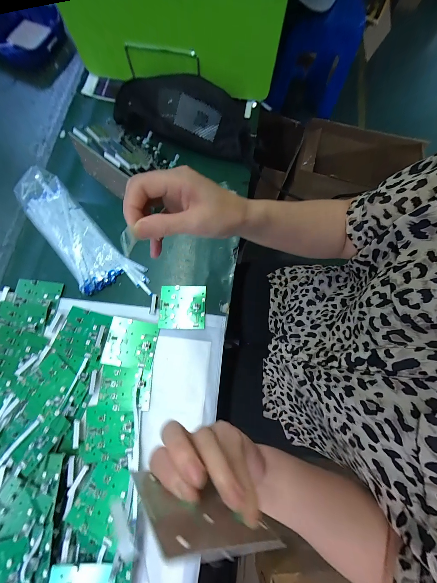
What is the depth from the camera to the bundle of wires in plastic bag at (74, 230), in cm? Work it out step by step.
Edge pixels: (28, 169), (149, 295)
Real span across the line of sight ≈ 32.2 cm
Span in the image = sqrt((149 - 28)^2 + (295 - 169)^2) = 175 px
Focal length ≈ 230 px
Distance = focal length * real span / span in the image = 230 * 32.2 / 175 = 42.3 cm
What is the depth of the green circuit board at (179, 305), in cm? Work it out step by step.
Edge pixels: (159, 307), (205, 307)
Real span across the line of sight ≈ 8.1 cm
Span in the image = 205 - 159 = 46 px
Distance = focal length * real span / span in the image = 230 * 8.1 / 46 = 40.5 cm
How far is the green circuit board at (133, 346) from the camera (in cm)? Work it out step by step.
Edge pixels: (106, 339), (155, 349)
Real span across the line of sight ≈ 8.2 cm
Span in the image = sqrt((155 - 106)^2 + (349 - 339)^2) = 50 px
Distance = focal length * real span / span in the image = 230 * 8.2 / 50 = 37.7 cm
